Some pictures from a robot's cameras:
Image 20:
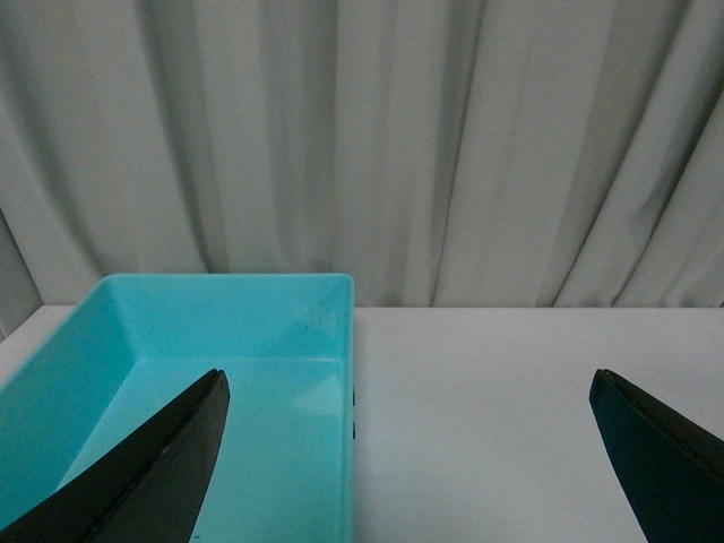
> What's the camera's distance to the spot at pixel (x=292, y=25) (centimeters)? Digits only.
39.8
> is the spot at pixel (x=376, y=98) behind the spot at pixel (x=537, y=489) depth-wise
Yes
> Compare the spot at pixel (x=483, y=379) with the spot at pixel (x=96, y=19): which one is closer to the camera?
spot at pixel (x=96, y=19)
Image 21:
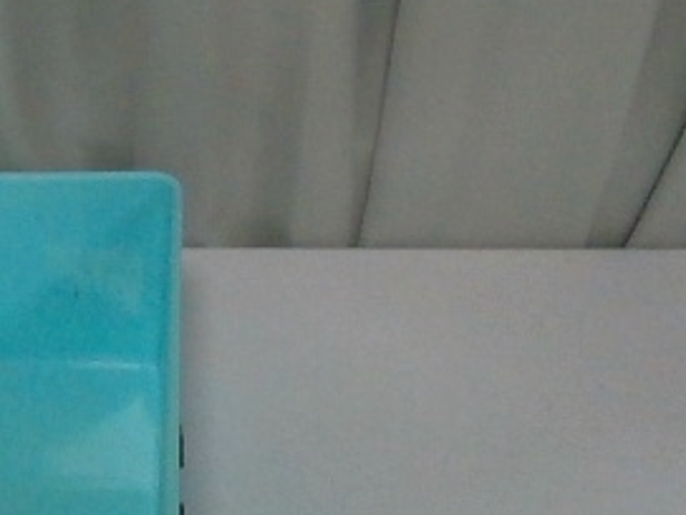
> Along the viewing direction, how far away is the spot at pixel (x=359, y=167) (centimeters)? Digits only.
55.2
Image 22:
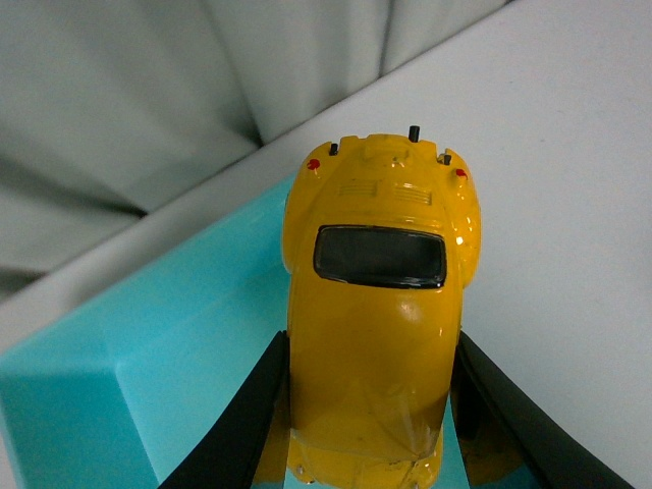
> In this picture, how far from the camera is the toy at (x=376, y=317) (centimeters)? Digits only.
7.8
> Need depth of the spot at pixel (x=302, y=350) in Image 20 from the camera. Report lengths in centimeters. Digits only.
47.7
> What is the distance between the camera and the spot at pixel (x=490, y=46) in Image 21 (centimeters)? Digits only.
49.8
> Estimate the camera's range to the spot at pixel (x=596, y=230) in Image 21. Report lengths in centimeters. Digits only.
60.2
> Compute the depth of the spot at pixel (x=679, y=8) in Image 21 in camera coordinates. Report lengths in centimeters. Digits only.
51.3
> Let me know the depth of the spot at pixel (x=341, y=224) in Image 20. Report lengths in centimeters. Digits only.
50.5
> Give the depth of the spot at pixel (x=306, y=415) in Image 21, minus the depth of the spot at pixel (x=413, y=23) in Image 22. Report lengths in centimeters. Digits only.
14.9
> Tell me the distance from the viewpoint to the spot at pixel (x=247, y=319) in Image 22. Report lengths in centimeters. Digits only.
32.8
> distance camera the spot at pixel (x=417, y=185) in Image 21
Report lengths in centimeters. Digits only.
55.8
